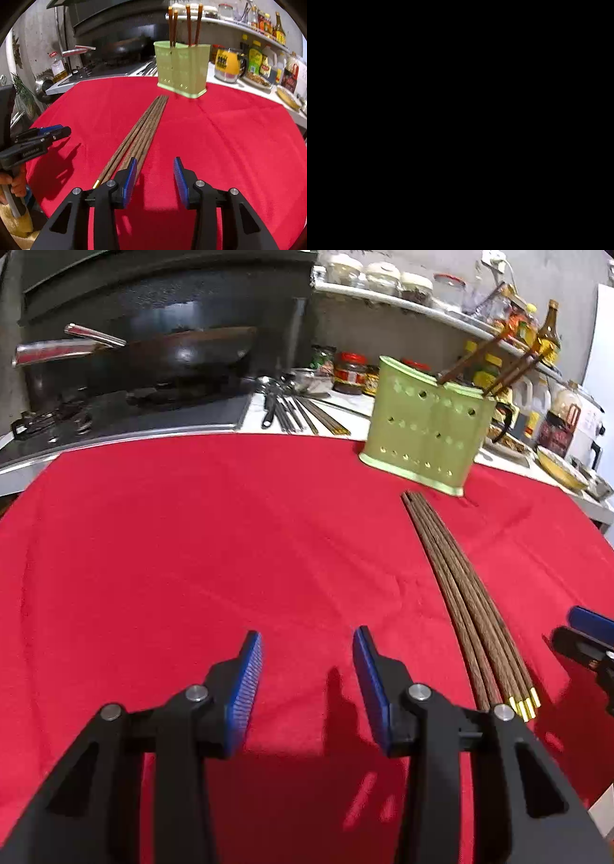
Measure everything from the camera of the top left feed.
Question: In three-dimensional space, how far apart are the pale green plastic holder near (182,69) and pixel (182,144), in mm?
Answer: 179 millimetres

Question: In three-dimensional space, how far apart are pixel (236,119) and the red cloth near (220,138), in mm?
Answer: 77 millimetres

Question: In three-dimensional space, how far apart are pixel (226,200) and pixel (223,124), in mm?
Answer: 184 millimetres

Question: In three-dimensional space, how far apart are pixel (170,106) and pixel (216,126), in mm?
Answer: 109 millimetres

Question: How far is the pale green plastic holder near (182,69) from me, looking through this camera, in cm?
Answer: 24.7 centimetres

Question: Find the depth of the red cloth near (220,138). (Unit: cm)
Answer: 18.5 centimetres

